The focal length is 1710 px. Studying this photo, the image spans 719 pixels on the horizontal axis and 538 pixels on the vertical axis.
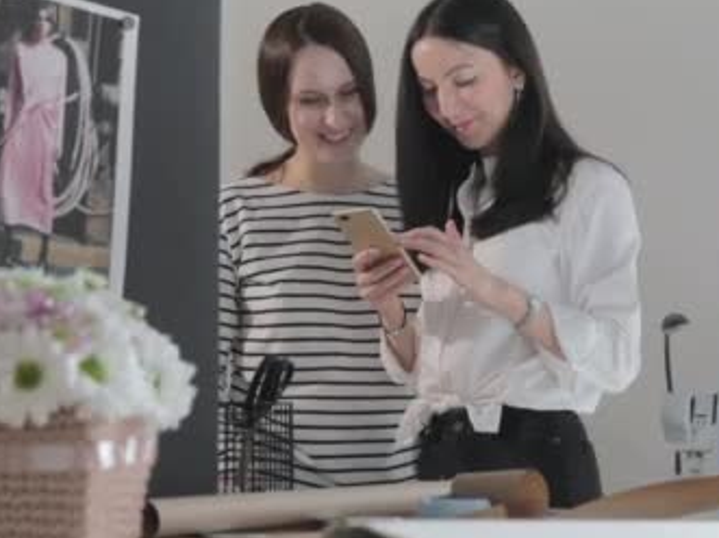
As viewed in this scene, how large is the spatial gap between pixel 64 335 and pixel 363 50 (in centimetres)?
181

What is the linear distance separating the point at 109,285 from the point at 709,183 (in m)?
2.51

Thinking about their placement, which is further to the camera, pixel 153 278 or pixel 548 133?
pixel 548 133

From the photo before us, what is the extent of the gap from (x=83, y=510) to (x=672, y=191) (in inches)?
116

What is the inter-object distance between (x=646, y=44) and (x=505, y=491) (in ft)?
8.38

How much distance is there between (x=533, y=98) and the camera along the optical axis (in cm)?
224

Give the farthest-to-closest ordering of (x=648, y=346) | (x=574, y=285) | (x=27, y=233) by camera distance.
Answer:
(x=648, y=346), (x=574, y=285), (x=27, y=233)

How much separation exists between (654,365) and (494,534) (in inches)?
115

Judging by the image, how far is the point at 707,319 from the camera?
3.49 meters

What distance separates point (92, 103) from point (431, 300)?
1.05m

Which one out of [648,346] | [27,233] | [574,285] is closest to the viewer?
[27,233]

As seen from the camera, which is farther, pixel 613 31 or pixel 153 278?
pixel 613 31

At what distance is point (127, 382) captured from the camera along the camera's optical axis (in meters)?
0.70

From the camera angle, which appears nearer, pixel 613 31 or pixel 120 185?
pixel 120 185

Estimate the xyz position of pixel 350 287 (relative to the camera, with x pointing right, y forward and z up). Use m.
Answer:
(-0.01, 2.34, -0.03)

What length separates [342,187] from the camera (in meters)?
2.43

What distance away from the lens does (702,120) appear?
139 inches

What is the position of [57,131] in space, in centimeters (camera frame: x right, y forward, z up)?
(-21, 117, 9)

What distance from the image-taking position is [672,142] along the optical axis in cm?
354

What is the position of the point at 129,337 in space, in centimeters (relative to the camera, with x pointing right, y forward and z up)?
(-10, 71, -3)

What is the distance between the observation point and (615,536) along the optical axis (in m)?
0.66

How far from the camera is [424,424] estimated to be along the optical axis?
6.95ft

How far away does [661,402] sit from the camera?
3439 millimetres
